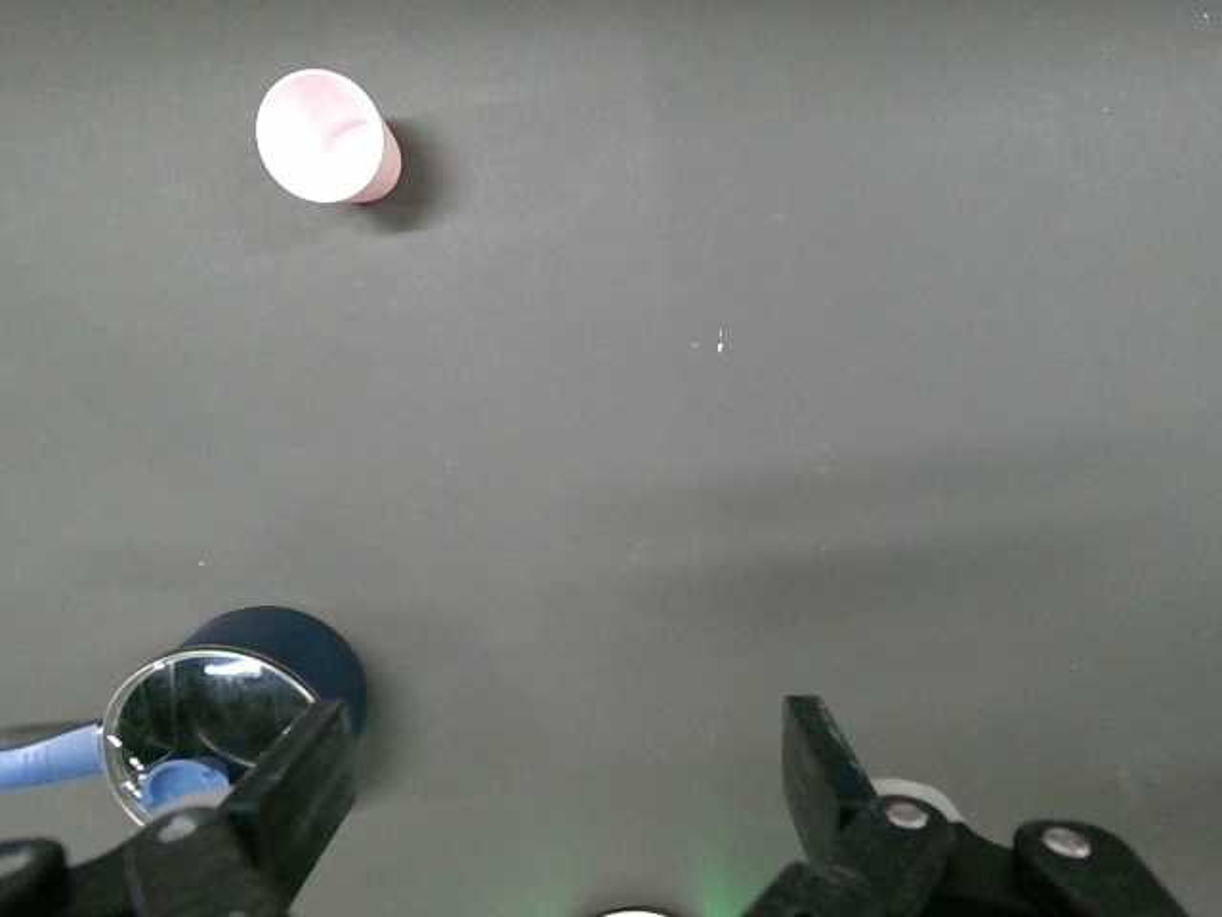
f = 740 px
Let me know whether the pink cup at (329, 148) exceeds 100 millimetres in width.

No.

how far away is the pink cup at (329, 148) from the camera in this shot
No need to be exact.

Maybe 50 centimetres.

